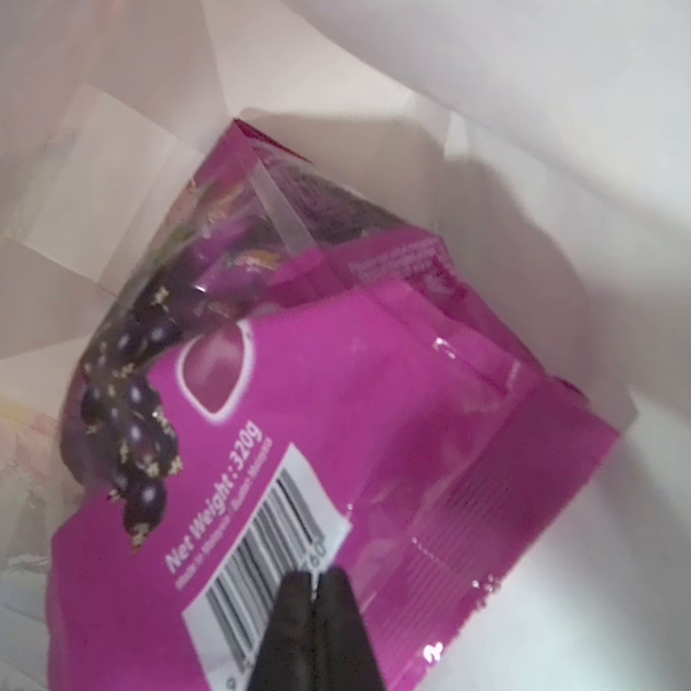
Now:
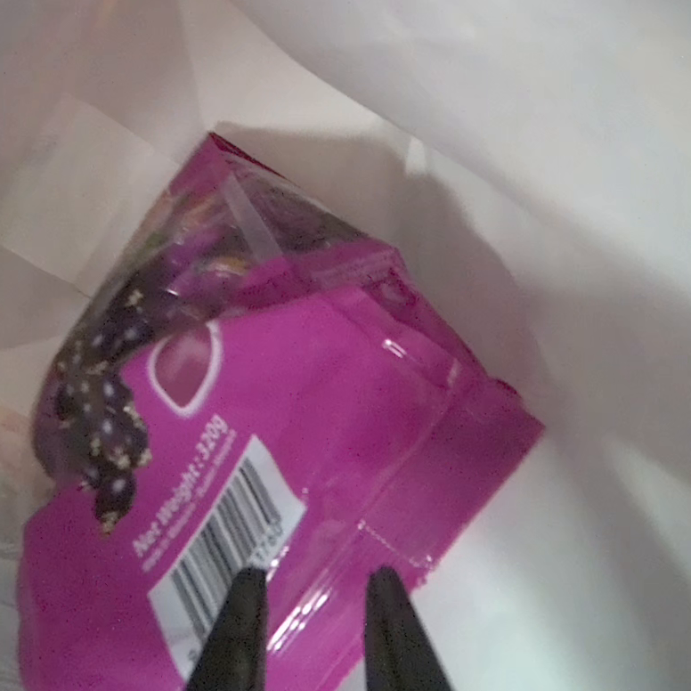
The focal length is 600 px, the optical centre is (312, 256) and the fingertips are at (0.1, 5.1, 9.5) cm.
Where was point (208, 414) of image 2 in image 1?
[242, 420]
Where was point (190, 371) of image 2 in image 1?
[220, 374]
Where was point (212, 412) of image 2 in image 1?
[245, 418]
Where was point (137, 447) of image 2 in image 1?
[167, 455]
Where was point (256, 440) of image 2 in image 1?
[294, 448]
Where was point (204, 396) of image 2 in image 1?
[236, 401]
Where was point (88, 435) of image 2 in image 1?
[116, 442]
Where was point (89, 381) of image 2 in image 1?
[115, 385]
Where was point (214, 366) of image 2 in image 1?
[246, 368]
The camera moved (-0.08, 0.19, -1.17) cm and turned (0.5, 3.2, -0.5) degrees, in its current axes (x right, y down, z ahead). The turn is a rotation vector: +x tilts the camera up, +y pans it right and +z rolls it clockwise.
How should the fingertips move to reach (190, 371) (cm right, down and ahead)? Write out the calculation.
Same point in image 1: (220, 374)
Lens distortion: small
Without the rotation = (220, 374) rotated by (-0.5, -3.2, 0.5) degrees = (184, 380)
Disparity in y = 380 − 371 = 9 px, too small to triangulate
Estimated depth ≈ 16.9 cm
Right of the camera ≈ -3.4 cm
Down from the camera ≈ 3.0 cm
From the fingertips = (right, down, depth) − fingertips = (-3.4, 3.0, 16.9) − (0.1, 5.1, 9.5) = (-3.5, -2.1, 7.4) cm
Between the fingers? no
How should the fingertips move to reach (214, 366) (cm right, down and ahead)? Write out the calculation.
Same point in image 1: (246, 368)
Lens distortion: small
Without the rotation = (246, 368) rotated by (-0.5, -3.2, 0.5) degrees = (211, 374)
Disparity in y = 374 − 366 = 8 px, too small to triangulate
Estimated depth ≈ 16.5 cm
Right of the camera ≈ -2.7 cm
Down from the camera ≈ 2.8 cm
From the fingertips = (right, down, depth) − fingertips = (-2.7, 2.8, 16.5) − (0.1, 5.1, 9.5) = (-2.8, -2.3, 7.0) cm
Between the fingers? no
